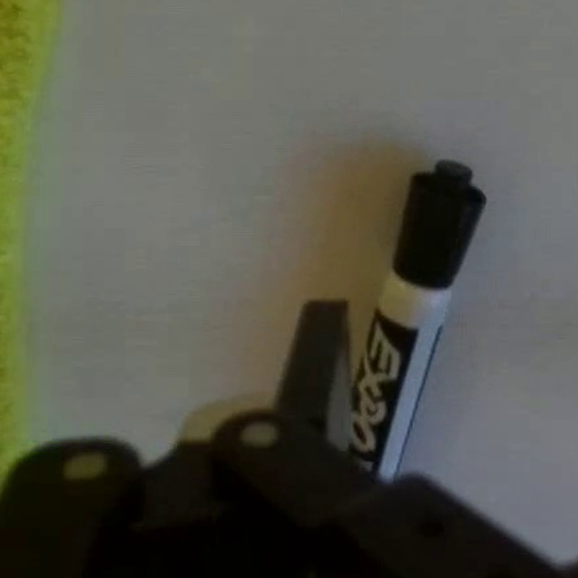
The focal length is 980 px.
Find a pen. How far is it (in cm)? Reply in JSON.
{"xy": [444, 200], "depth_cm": 23.3}
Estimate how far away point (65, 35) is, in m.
0.223
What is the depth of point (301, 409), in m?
0.124
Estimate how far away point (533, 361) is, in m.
0.263
